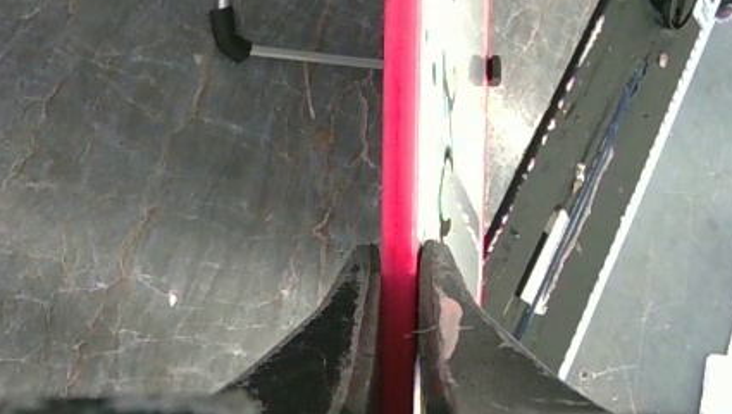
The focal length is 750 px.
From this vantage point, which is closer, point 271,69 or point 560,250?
point 271,69

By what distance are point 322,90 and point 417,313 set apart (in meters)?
0.275

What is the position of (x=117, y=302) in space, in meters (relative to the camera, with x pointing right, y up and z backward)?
(-0.103, -0.039, -0.319)

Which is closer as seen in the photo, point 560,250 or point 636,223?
point 560,250

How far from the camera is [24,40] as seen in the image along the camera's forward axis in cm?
28.4

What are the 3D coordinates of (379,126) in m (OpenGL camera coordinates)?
(0.008, 0.043, -0.396)

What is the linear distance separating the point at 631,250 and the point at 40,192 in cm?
42.9

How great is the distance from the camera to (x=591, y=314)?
1.770ft

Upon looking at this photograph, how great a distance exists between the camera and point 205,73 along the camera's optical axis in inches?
13.01

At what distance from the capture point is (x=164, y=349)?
1.096 ft

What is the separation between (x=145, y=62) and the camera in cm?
31.3

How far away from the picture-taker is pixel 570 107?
19.74 inches

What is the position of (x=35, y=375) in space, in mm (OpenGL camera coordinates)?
(-129, -65, -301)

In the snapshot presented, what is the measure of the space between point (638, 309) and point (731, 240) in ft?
0.529

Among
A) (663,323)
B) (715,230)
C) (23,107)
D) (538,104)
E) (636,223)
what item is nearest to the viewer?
(23,107)

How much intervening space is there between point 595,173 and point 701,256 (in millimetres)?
186

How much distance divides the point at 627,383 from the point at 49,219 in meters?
0.453

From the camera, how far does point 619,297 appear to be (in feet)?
1.837

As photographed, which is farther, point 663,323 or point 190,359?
point 663,323

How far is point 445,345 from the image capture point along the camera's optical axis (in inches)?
3.70

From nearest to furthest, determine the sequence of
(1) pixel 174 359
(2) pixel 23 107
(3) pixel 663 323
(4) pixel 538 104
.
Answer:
(2) pixel 23 107
(1) pixel 174 359
(4) pixel 538 104
(3) pixel 663 323

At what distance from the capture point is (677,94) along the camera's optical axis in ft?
1.917

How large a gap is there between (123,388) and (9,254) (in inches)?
2.98
